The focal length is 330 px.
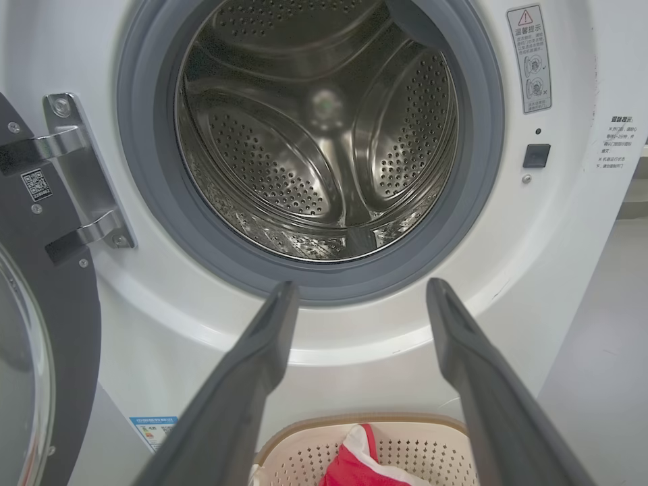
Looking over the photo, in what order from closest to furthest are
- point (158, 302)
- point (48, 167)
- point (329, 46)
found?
point (48, 167), point (158, 302), point (329, 46)

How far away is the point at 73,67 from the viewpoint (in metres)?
0.284

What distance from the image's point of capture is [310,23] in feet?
1.833

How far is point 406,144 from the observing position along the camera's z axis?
0.642m

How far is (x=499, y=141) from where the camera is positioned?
289mm

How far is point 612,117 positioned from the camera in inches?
10.15

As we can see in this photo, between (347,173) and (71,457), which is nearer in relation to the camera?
(71,457)

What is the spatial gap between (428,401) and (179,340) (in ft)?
1.133

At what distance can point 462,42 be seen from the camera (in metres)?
0.255

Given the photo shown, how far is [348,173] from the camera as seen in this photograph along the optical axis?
687 millimetres

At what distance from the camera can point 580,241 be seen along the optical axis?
1.040ft

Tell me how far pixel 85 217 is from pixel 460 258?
374 millimetres

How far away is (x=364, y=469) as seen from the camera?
379mm

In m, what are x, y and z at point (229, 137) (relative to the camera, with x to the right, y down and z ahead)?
(-0.183, -0.208, 0.679)

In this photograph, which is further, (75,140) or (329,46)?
(329,46)

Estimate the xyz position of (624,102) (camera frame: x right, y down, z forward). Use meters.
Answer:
(0.259, -0.124, 0.252)

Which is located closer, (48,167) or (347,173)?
(48,167)

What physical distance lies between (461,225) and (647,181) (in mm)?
1610

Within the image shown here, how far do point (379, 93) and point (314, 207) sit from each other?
10.34 inches

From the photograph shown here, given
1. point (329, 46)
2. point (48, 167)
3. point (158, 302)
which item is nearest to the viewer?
point (48, 167)

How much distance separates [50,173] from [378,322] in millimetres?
347

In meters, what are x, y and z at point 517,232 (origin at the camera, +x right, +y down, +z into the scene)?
(0.210, -0.012, 0.333)

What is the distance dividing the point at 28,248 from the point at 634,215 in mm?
1706
